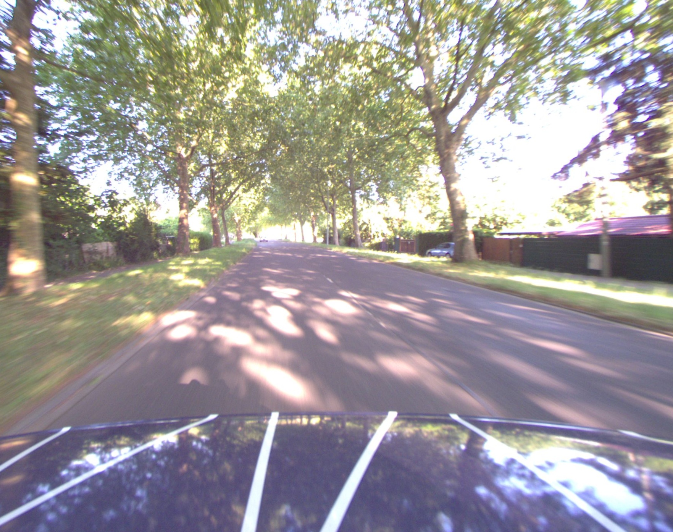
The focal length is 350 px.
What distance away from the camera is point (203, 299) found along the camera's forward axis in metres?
8.59

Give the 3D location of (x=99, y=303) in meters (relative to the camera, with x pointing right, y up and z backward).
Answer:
(-5.21, -0.85, -6.89)

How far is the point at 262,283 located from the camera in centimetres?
1155

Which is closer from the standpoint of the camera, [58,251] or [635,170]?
[58,251]

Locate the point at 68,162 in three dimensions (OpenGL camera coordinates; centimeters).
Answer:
(-1566, 599, -1744)

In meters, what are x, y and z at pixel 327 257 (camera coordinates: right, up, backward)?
(-0.82, 0.57, -23.23)

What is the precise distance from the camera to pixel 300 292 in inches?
388

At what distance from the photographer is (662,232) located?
60.8ft

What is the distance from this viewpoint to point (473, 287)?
1083 cm

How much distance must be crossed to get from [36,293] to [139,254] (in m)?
20.0

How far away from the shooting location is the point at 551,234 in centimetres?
2311

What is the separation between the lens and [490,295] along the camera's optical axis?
9894 millimetres

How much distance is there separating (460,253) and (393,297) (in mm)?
7625

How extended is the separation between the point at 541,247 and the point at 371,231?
28.0 m

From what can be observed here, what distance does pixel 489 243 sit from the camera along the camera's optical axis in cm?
2544

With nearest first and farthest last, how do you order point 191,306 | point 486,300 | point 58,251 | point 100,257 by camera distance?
point 191,306 → point 486,300 → point 58,251 → point 100,257

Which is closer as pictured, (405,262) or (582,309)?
(582,309)

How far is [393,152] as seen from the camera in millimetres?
22177

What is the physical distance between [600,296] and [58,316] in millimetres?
12485

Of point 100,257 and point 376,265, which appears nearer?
point 376,265

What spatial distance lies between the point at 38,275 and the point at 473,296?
10.5 metres

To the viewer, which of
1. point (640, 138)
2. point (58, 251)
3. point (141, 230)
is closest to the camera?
point (58, 251)

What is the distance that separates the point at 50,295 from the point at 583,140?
826 inches
